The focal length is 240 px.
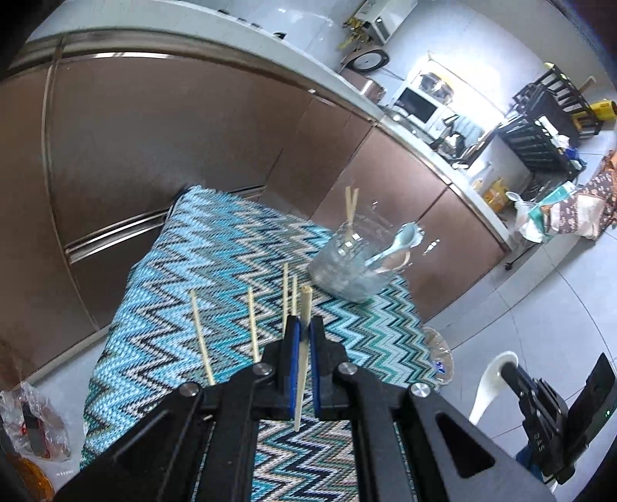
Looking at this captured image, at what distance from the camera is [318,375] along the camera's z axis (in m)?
0.079

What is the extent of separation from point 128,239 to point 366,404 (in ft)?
1.597

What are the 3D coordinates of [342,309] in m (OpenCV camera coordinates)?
(0.068, 0.092, 0.431)

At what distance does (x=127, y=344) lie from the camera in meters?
0.207

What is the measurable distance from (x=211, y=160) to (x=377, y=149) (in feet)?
2.806

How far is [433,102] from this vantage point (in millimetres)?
1129

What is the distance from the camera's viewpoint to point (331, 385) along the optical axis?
0.074m

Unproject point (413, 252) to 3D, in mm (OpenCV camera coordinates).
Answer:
(544, -39, 1111)

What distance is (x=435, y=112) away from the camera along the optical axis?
114.7 centimetres

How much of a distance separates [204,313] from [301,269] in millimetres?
209

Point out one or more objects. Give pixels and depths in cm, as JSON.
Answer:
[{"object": "bench", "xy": [231, 247], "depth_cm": 39.6}]

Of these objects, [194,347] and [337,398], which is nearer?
[337,398]

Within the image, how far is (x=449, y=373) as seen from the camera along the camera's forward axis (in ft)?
2.543

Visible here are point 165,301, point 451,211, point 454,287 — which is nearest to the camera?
point 165,301

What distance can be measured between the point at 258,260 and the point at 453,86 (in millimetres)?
1717

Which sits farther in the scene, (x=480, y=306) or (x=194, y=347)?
(x=480, y=306)

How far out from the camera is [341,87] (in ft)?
1.740

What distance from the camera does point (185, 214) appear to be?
389 mm
